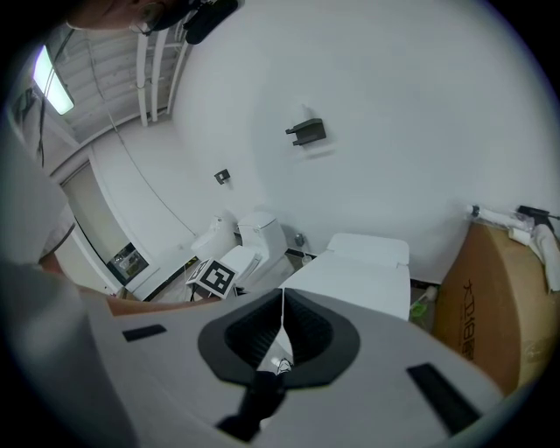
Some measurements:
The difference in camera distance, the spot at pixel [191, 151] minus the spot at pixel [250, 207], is 22.7 cm.
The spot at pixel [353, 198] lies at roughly 68.1 cm from the camera.
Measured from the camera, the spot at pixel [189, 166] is 199.7 cm away.
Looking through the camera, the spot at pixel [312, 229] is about 104.0 cm away.
